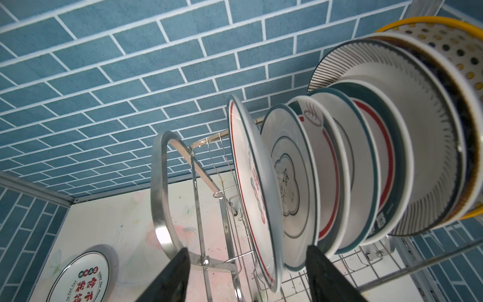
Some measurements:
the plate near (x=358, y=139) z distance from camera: 147 mm.
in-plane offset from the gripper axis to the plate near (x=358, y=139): Right: 98 mm, then up: 35 mm.
